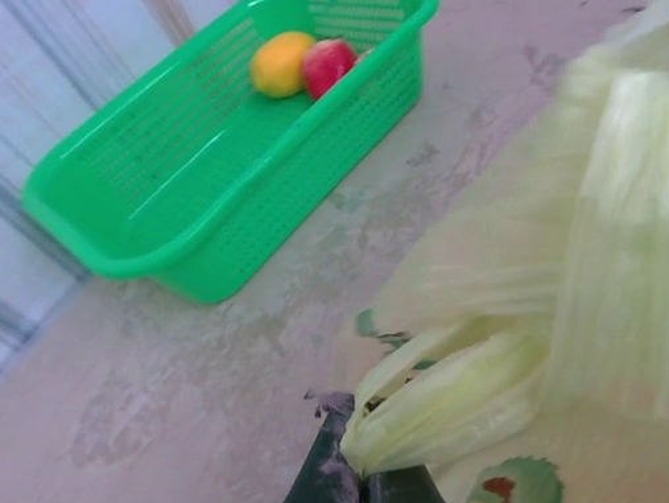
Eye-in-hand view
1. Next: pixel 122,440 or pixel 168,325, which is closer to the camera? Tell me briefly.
Pixel 122,440 is closer.
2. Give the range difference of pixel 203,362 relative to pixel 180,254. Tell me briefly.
5.5 centimeters more distance.
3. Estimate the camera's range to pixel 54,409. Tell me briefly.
Close to 41.8 centimeters.
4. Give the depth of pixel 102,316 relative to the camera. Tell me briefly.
Somewhere near 47.1 centimeters.
